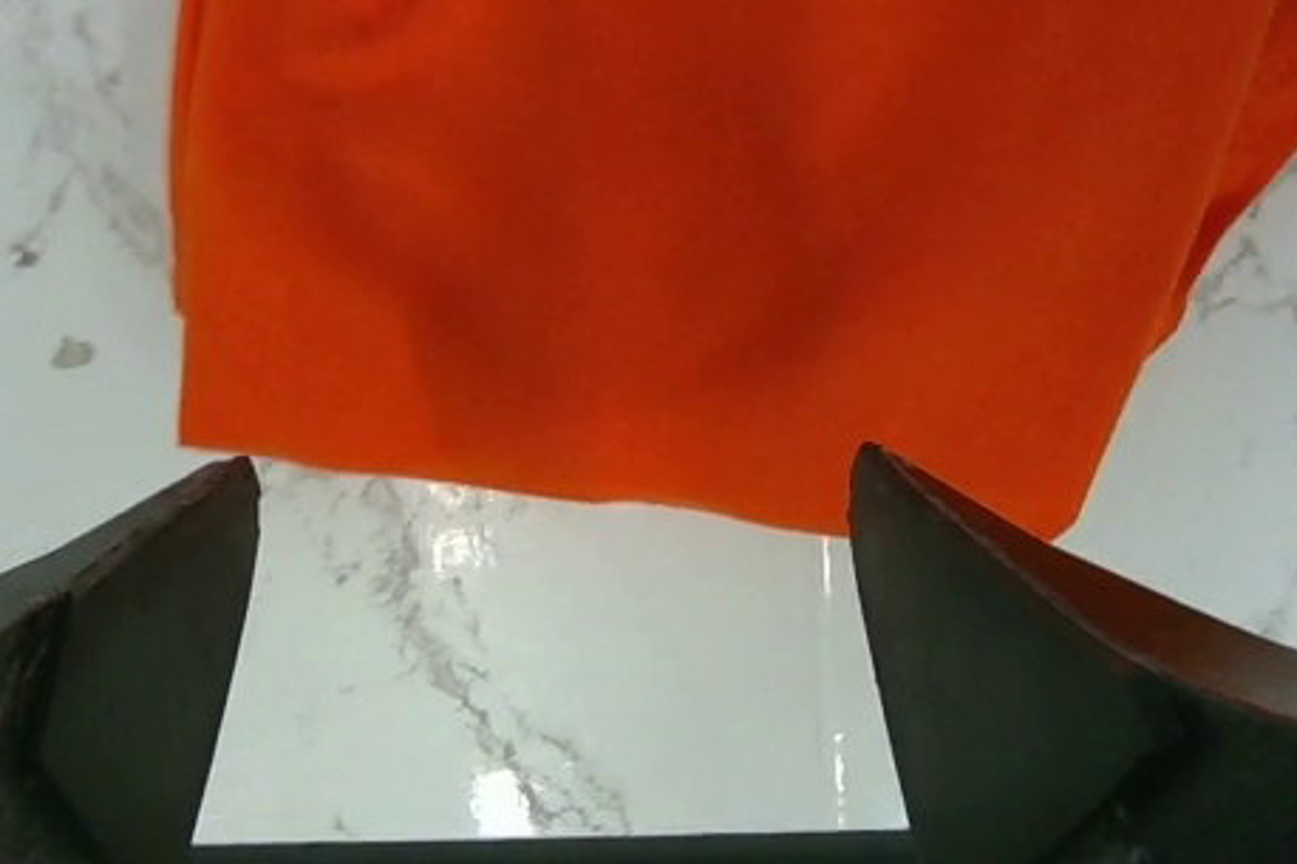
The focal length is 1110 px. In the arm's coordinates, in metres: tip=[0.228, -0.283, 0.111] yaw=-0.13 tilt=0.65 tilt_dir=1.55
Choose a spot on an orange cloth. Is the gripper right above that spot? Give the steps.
Orange cloth: at (723, 72)
Spot straight below the gripper: (575, 386)
Gap right in the picture ≈ 0.025 m
Gap up in the picture ≈ 0.054 m
Picture right, in the arm's axes = (cos(yaw), sin(yaw)) = (cos(-0.13), sin(-0.13)) = (0.992, -0.130)
Picture up, in the arm's axes = (-sin(yaw), cos(yaw)) = (0.130, 0.992)
Move = gap right × picture right + gap up × picture up = 0.025 × (0.992, -0.130) + 0.054 × (0.130, 0.992) = (0.032, 0.050) m
New position = tip + move = (0.228, -0.283) + (0.032, 0.050) = (0.260, -0.233) m
Distance to move = √(0.032² + 0.050²) = 0.059 m
Lined up (within 0.02 m)? 0.059 ≥ 0.02, so no
